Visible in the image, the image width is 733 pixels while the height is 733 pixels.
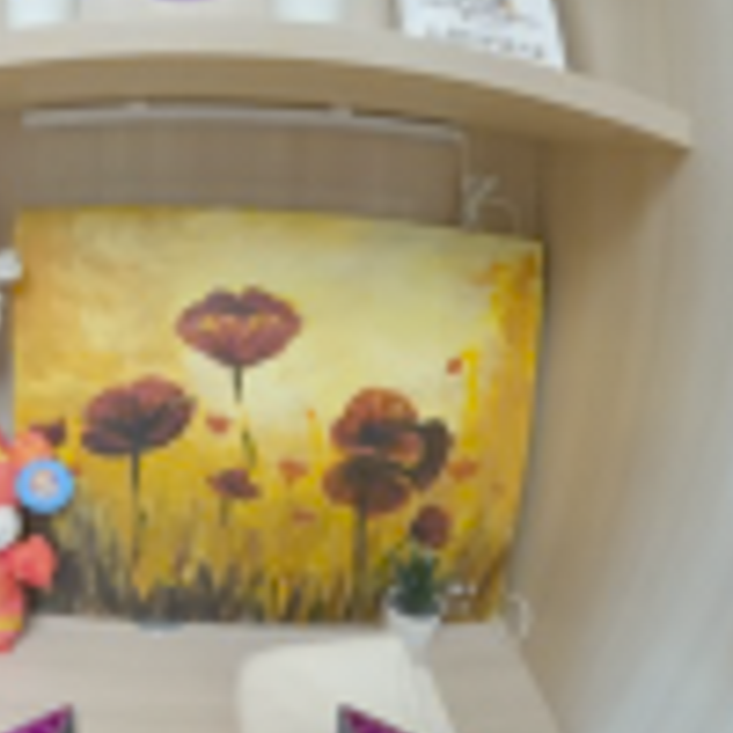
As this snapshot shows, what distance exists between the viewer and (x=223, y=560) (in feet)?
1.87

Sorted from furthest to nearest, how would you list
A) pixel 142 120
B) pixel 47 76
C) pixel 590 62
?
pixel 142 120
pixel 590 62
pixel 47 76

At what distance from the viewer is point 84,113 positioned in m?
0.50

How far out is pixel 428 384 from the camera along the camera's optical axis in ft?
1.94

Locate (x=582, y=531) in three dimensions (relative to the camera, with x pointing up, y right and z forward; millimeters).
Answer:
(-135, 197, 533)

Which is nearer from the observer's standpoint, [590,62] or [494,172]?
[590,62]

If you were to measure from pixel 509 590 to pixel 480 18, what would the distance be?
1.814ft

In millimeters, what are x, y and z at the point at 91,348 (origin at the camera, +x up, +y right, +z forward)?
(21, -237, 525)

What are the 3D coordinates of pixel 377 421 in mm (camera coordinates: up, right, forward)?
(-49, 11, 586)

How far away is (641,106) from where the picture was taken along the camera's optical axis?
364 mm

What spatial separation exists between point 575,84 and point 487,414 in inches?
13.22

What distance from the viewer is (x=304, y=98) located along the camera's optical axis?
18.97 inches

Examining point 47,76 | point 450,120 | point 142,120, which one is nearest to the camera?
point 47,76

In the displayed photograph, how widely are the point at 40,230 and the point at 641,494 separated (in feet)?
1.78

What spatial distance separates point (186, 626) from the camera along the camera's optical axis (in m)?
0.57

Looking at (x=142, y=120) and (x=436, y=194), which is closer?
(x=142, y=120)

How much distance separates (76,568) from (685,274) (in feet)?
1.90

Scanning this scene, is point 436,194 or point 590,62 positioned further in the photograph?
point 436,194

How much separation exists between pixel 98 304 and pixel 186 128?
0.18m

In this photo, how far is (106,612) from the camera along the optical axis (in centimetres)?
55.0

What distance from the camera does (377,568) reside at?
60.4cm

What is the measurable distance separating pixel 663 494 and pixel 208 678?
41.3 centimetres

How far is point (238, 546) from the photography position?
57.1 cm
